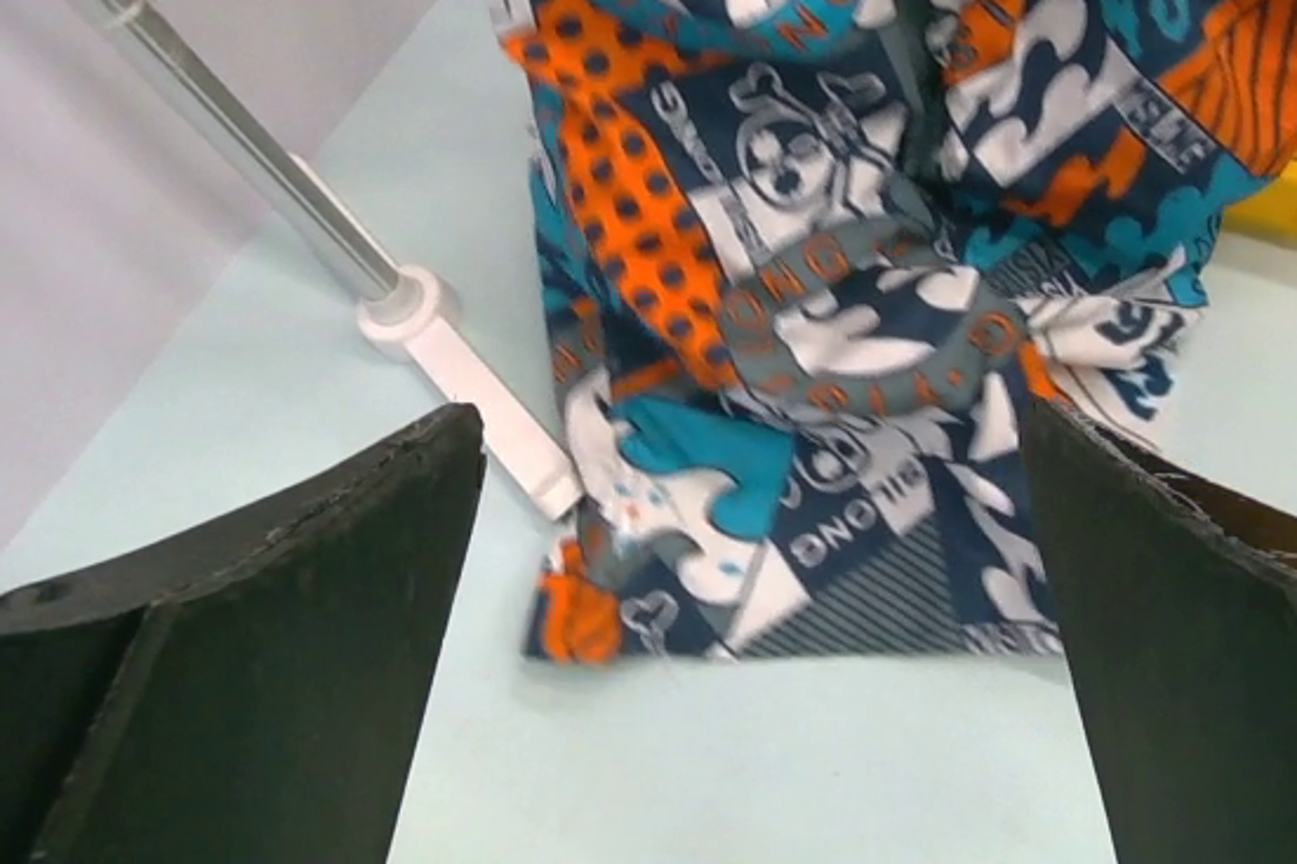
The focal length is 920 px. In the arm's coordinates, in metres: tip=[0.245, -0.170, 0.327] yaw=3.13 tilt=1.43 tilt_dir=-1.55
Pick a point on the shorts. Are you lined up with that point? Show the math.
Shorts: pixel (912, 48)
Where the gripper would land if lowered straight down: (914, 707)
Offset right in the image ≈ 0.035 m
Offset up in the image ≈ 0.267 m
Image right, in the arm's axes = (cos(yaw), sin(yaw)) = (cos(3.13), sin(3.13)) = (-1.000, 0.012)
Image up, in the arm's axes = (-sin(yaw), cos(yaw)) = (-0.012, -1.000)
Move = offset right * image right + offset up * image up = 0.035 * (-1.000, 0.012) + 0.267 * (-0.012, -1.000) = (-0.038, -0.267) m
Target = tip + move = (0.245, -0.170) + (-0.038, -0.267) = (0.207, -0.437) m
Distance to move = sqrt((-0.038)^2 + (-0.267)^2) = 0.270 m
Lined up (within 0.02 m)? 0.270 >= 0.02, so no
